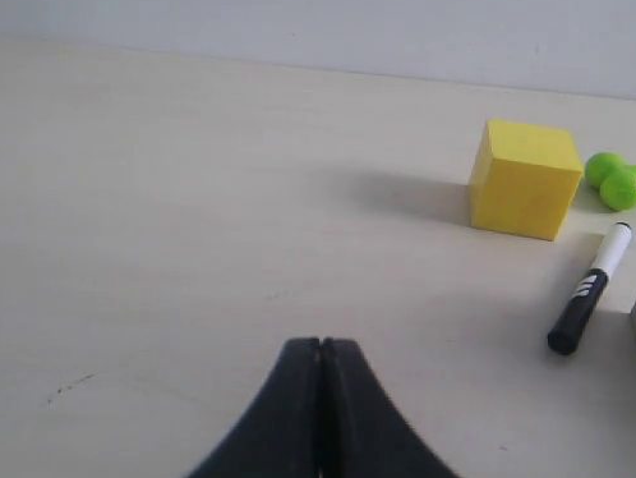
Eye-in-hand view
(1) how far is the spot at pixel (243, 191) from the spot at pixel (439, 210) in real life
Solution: 14.7 centimeters
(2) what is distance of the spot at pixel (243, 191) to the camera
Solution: 46.8 centimeters
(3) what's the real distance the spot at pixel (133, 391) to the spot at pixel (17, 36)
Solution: 51.9 centimeters
